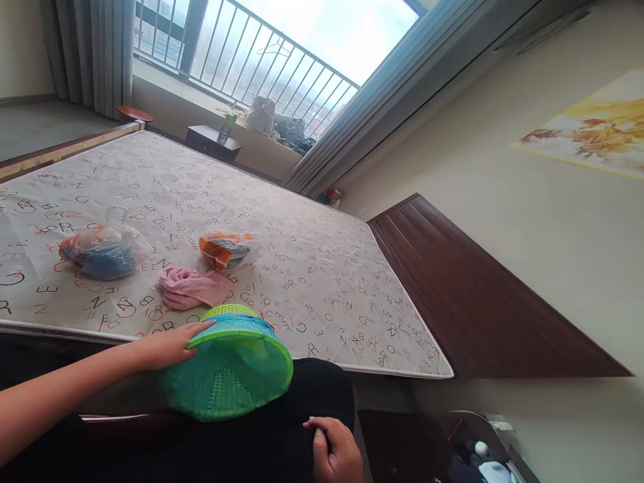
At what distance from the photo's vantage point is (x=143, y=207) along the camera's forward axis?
71.0 cm

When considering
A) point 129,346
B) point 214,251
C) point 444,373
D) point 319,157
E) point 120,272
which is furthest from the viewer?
point 319,157

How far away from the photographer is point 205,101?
1794 mm

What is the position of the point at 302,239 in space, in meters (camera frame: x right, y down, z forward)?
(-0.126, -0.017, 1.294)

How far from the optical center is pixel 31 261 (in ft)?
1.232

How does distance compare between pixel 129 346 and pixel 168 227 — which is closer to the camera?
pixel 129 346

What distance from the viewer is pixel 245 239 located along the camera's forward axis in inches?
30.81

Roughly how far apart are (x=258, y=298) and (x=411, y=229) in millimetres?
1442

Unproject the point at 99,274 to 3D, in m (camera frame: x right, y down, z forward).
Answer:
(-0.602, 0.125, 0.431)

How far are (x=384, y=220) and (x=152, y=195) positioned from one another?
1833mm

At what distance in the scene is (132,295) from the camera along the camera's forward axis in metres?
0.487

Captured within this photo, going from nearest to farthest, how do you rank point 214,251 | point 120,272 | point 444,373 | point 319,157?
1. point 120,272
2. point 214,251
3. point 444,373
4. point 319,157

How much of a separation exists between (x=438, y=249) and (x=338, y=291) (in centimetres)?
84.2

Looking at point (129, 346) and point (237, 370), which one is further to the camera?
point (237, 370)

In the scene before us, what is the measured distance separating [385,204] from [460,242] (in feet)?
3.264

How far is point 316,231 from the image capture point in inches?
58.36

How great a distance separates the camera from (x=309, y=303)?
933mm

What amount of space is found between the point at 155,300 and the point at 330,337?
0.680 m

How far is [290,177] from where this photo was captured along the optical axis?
2302 mm

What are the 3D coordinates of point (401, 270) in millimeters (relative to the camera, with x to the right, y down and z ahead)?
(536, 275, 1708)

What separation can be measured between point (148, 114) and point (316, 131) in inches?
68.93

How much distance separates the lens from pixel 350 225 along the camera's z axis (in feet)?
6.314

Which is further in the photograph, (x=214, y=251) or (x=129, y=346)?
(x=214, y=251)
